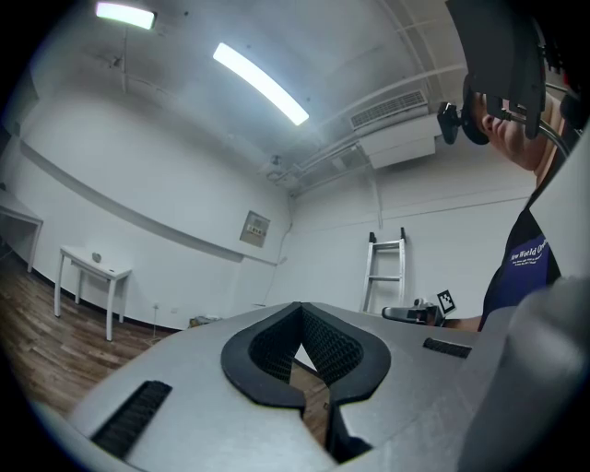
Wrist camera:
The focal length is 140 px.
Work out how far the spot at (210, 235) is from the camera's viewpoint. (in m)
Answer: 1.92 metres
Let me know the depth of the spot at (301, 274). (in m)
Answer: 2.25 metres
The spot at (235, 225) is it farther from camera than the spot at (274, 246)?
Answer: No
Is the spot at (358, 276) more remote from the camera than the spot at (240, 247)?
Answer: No
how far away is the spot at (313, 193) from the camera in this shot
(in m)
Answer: 2.90 metres
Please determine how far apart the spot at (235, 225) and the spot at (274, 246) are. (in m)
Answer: 0.86 metres
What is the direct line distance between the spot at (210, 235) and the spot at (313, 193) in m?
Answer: 2.13 metres
